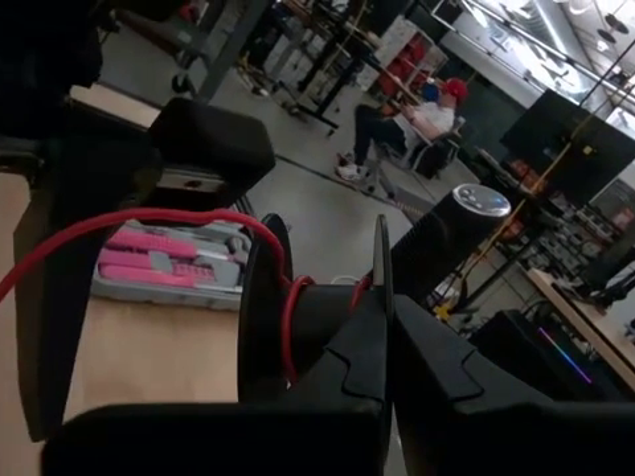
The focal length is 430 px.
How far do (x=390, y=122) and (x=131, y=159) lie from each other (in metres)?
3.793

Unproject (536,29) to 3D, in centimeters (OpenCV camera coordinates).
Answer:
(254.0, -241.9, 479.7)

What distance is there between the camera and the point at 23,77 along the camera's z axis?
0.407 ft

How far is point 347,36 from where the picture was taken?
3.873 m

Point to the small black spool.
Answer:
[273,317]

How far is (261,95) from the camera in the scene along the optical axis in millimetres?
4014

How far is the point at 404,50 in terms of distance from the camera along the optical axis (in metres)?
4.557

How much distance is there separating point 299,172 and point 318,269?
112.8 cm

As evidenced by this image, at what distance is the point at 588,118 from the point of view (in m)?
2.140

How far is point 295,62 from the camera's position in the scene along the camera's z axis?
4.084 m

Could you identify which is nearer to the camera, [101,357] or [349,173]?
[101,357]

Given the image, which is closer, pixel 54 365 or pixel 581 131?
pixel 54 365

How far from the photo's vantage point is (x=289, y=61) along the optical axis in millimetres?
4085

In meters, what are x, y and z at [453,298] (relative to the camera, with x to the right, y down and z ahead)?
(0.839, 0.371, 2.597)

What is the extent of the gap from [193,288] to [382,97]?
4333 mm

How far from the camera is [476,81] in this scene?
4.996 meters

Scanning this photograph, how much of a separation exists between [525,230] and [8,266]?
2.577 metres

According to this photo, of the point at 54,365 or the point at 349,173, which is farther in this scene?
the point at 349,173
